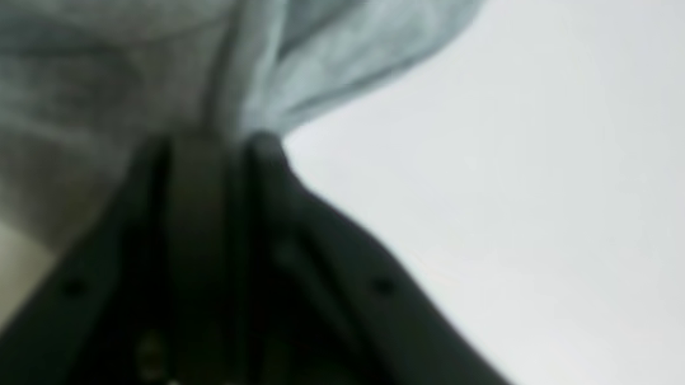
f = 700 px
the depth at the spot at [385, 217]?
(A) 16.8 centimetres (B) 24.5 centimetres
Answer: A
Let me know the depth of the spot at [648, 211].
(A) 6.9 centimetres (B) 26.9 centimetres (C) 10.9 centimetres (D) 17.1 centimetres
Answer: D
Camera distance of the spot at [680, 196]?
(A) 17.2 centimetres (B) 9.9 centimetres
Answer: A
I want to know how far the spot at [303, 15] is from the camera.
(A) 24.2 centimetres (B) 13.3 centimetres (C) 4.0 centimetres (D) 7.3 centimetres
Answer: B
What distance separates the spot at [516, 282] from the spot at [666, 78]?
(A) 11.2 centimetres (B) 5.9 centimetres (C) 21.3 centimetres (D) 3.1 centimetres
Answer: B
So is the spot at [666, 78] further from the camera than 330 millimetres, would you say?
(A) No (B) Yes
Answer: A
